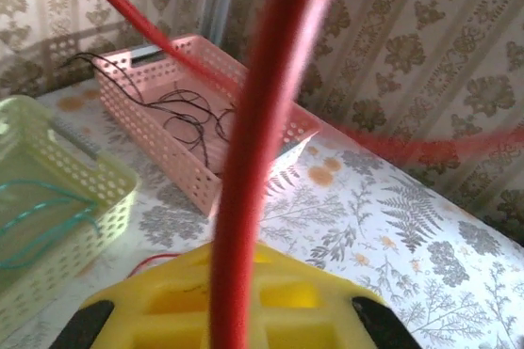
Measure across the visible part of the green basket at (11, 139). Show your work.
Actual size ~ 24.4 cm
Opposite edges: (29, 98), (29, 317)
Size in pixels = 317 - 98 = 219 px
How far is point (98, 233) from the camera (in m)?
0.369
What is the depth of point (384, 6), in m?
0.608
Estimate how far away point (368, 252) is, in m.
0.484
